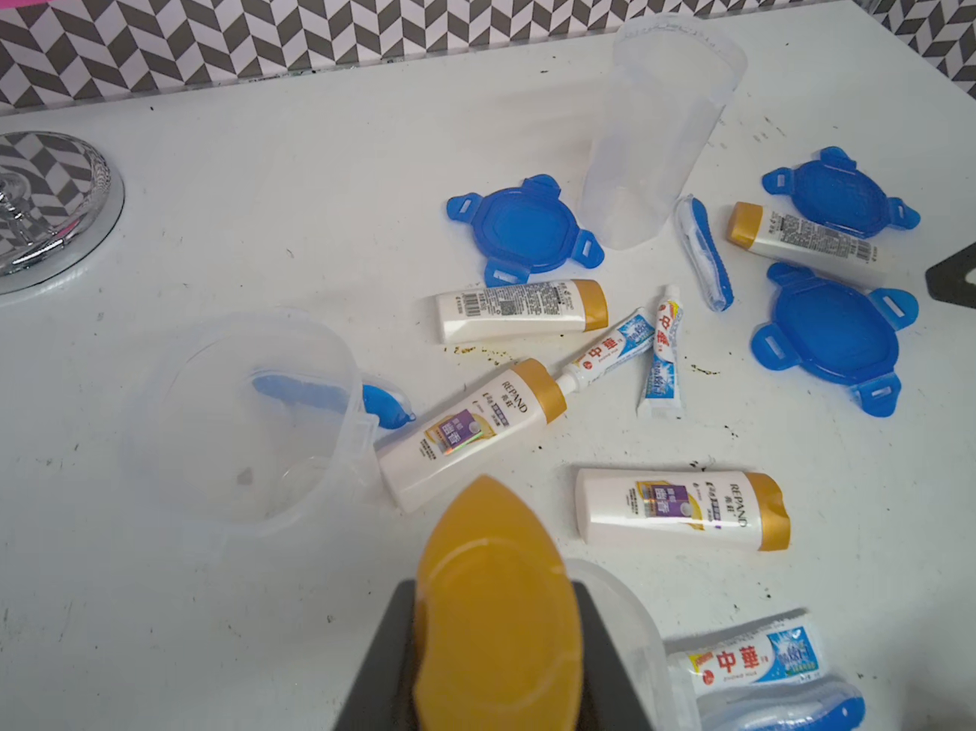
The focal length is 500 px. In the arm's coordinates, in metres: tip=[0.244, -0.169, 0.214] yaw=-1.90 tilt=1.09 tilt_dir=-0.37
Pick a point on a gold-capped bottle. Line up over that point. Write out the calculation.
Gold-capped bottle: at (486, 532)
Where the gripper would land: (468, 599)
Gap right in the picture ≈ 0.002 m
Gap up in the picture ≈ 0.007 m
Picture right, in the arm's axes = (cos(yaw), sin(yaw)) = (cos(-1.90), sin(-1.90)) = (-0.323, -0.946)
Picture up, in the arm's axes = (-sin(yaw), cos(yaw)) = (0.946, -0.323)
Move = gap right · picture right + gap up · picture up = 0.002 · (-0.323, -0.946) + 0.007 · (0.946, -0.323) = (0.006, -0.004) m
New position = tip + move = (0.244, -0.169) + (0.006, -0.004) = (0.250, -0.173) m
Length of the move = √(0.006² + (-0.004)²) = 0.007 m
Lined up before the move (within 0.02 m)? 0.007 < 0.02, so yes
